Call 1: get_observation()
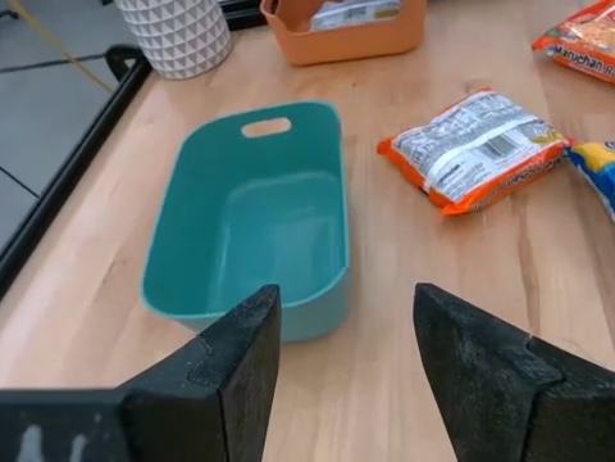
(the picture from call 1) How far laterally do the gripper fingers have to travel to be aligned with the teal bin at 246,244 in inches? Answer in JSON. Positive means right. {"right_in": -2.8}
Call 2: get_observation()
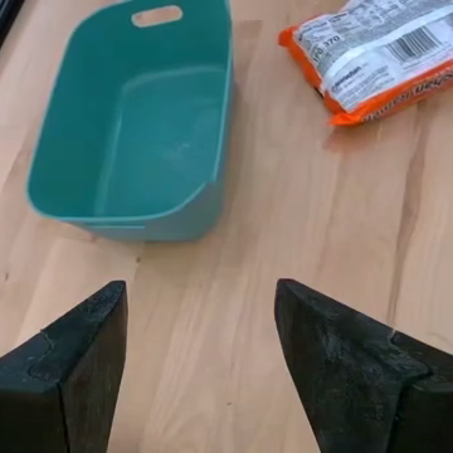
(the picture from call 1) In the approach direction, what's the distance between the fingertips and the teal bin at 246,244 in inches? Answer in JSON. {"result_in": 10.5}
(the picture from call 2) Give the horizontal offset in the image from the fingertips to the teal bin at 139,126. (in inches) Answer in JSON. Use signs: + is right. {"right_in": -1.5}
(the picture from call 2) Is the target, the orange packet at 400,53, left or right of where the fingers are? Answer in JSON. {"result": "right"}
